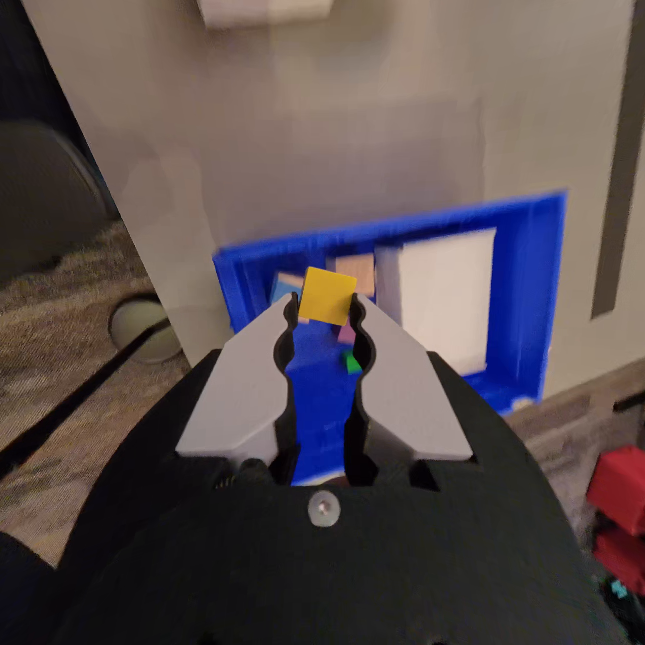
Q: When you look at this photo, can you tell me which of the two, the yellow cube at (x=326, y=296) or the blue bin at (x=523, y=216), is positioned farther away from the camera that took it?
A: blue bin
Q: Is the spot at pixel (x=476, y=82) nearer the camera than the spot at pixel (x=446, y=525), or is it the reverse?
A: spot at pixel (x=446, y=525)
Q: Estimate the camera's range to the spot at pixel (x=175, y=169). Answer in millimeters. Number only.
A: 239
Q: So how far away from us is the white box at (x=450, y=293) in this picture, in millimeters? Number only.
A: 279
